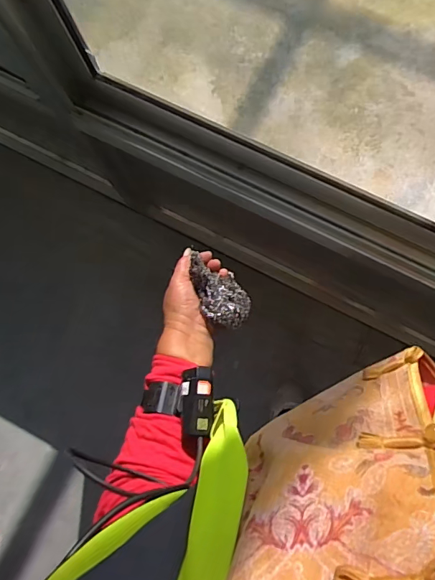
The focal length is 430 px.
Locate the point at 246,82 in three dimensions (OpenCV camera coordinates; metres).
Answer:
(0.099, -0.709, 1.458)

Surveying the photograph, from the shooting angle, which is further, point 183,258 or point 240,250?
point 240,250

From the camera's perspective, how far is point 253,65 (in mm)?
1462

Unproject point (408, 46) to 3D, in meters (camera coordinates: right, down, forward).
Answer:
(0.640, -0.818, 1.434)

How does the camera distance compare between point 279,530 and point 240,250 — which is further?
point 240,250

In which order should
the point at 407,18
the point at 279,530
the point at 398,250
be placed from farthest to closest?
the point at 407,18 > the point at 398,250 > the point at 279,530

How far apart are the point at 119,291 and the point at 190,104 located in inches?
28.60

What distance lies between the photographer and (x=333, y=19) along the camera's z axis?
56.23 inches

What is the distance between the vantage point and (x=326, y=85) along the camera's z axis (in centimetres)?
144.0

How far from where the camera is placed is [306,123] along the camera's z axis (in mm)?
1427

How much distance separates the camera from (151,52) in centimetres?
146.3

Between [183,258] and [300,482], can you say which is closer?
[300,482]

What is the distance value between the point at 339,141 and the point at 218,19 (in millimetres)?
603

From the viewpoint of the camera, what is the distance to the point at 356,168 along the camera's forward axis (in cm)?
138.4

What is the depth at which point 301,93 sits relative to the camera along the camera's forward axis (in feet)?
4.719

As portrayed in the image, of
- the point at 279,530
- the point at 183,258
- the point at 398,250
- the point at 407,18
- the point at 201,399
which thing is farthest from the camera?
the point at 407,18

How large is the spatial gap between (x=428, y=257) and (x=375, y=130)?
864mm

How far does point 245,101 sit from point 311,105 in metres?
0.224

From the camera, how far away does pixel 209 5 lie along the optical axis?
1495mm

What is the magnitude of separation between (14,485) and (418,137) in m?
1.635

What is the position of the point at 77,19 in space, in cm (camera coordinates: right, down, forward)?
(-48.2, -93.5, 147.4)

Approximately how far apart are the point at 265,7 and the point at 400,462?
1.660 meters

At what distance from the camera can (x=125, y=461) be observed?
0.438 meters
